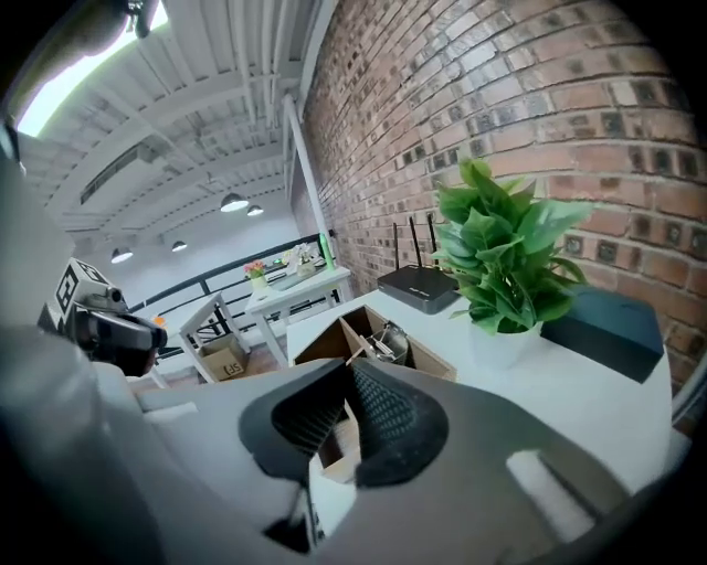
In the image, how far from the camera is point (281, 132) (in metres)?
2.207

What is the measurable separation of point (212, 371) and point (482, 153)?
222.4 cm

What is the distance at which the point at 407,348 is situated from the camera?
198 mm

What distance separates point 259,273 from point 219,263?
15.059 ft

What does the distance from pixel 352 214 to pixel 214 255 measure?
16.369 feet

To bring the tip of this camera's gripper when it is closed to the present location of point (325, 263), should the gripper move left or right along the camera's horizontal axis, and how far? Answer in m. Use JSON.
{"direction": "left", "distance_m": 0.180}

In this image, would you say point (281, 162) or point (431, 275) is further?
point (281, 162)

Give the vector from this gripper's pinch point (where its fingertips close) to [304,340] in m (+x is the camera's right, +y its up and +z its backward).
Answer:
(-0.120, -0.117, -0.325)

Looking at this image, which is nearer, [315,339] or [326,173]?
[315,339]

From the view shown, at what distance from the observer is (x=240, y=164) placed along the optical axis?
7.756 ft

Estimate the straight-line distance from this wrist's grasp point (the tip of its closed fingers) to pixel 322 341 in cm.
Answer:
18.8

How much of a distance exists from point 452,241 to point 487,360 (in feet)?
0.705

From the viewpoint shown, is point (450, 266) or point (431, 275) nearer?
point (450, 266)

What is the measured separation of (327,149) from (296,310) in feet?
5.625

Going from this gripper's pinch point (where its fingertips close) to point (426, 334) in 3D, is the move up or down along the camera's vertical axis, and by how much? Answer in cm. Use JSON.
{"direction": "down", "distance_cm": 7.0}

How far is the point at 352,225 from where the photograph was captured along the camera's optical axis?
125.2 cm

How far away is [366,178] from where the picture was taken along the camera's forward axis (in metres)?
0.846

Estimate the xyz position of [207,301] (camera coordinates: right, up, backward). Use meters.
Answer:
(-1.214, -0.199, -1.147)

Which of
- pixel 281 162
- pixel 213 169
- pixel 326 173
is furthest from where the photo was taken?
pixel 281 162

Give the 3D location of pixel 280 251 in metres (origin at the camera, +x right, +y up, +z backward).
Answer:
(-0.748, 0.288, -1.671)

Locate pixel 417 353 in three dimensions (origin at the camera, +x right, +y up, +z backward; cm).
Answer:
(8.0, -9.1, -18.4)

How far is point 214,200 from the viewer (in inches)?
142.78

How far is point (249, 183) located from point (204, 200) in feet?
4.486

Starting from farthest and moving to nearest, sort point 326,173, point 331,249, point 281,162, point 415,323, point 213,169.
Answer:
point 281,162 → point 213,169 → point 331,249 → point 326,173 → point 415,323

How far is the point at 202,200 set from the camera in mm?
3477

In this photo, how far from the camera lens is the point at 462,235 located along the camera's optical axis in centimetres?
16.2

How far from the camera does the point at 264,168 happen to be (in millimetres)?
3318
